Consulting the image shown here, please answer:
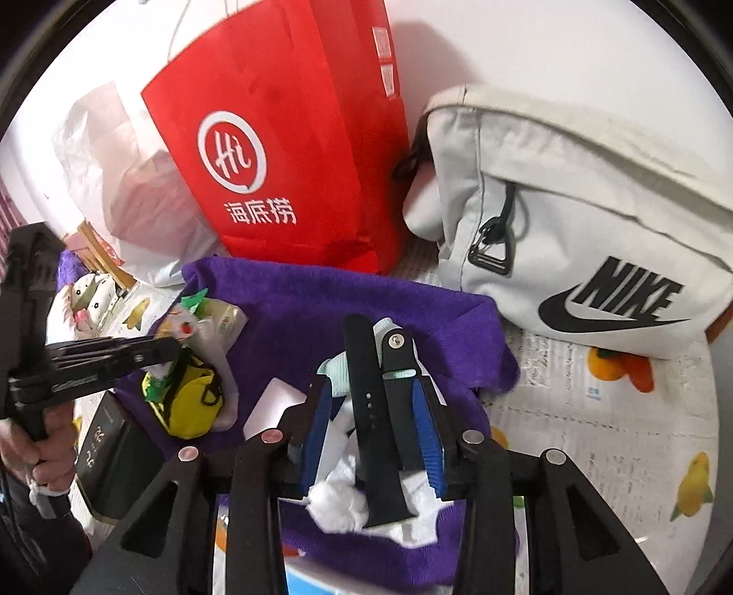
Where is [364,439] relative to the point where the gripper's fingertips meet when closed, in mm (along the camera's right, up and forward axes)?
(-5, -35, 17)

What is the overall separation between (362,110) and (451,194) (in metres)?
0.089

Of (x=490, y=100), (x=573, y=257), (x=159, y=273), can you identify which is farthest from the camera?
(x=159, y=273)

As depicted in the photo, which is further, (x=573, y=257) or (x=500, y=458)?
(x=573, y=257)

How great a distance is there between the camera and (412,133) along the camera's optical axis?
0.793 feet

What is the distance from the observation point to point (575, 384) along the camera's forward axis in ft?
0.594

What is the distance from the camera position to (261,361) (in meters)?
0.245

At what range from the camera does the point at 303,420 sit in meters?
0.084

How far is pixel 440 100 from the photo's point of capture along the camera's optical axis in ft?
0.479

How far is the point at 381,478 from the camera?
135 mm

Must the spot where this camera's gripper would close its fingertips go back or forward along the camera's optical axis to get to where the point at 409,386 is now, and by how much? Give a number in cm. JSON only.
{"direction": "forward", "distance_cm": 3.7}

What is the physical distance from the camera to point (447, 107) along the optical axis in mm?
144

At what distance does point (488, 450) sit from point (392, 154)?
23.0 centimetres

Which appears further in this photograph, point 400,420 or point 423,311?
point 423,311

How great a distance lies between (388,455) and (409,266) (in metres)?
0.199

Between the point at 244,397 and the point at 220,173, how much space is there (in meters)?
0.208

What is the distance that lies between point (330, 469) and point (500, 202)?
0.193m

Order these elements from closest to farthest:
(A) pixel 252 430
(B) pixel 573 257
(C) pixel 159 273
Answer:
(B) pixel 573 257 → (A) pixel 252 430 → (C) pixel 159 273

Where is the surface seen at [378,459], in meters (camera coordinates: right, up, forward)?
(0.003, -0.081, 0.140)

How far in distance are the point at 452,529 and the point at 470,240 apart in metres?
0.189

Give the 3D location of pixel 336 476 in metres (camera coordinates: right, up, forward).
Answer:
(-0.019, -0.088, 0.131)

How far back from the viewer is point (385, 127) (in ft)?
0.640

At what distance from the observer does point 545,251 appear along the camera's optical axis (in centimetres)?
15.5

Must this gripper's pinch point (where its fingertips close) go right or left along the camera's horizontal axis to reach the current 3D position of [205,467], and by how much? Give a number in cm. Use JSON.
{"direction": "left", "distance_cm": 5.1}

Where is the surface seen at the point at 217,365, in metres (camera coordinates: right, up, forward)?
(-0.138, -0.049, 0.221)

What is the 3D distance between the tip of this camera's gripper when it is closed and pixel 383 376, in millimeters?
45

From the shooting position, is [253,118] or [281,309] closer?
[253,118]
